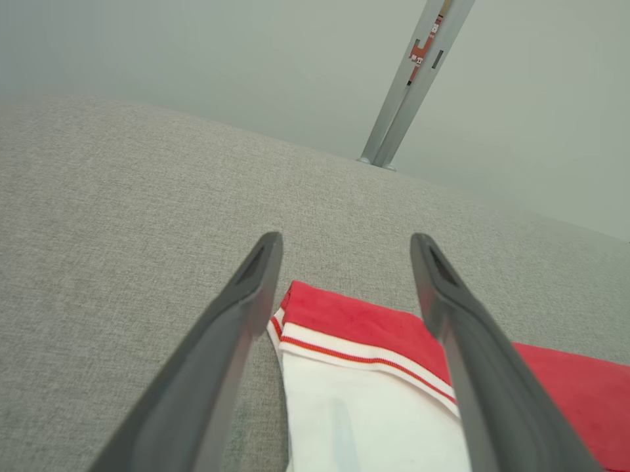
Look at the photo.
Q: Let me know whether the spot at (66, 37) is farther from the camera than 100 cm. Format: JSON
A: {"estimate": false}
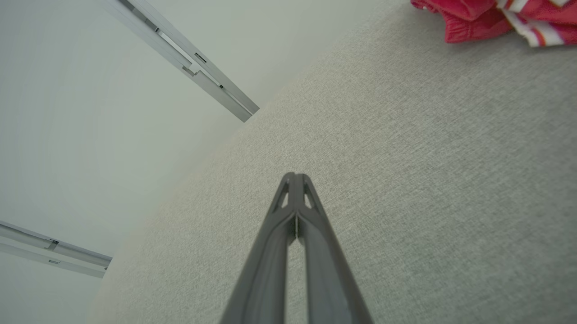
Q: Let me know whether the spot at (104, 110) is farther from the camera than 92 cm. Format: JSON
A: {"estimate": false}
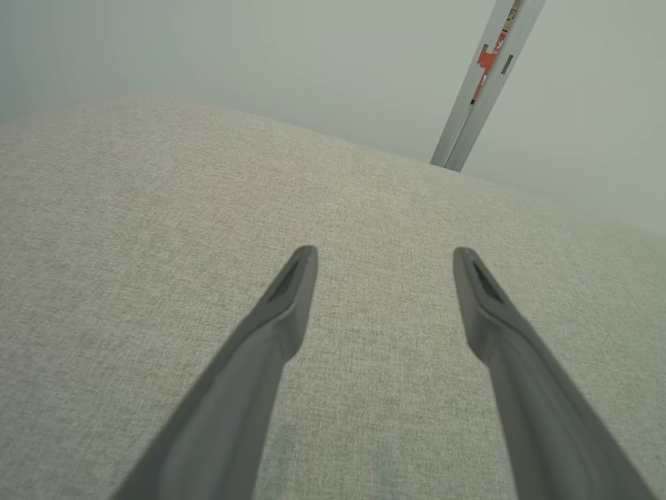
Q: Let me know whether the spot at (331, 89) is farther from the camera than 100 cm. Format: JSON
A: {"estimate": false}
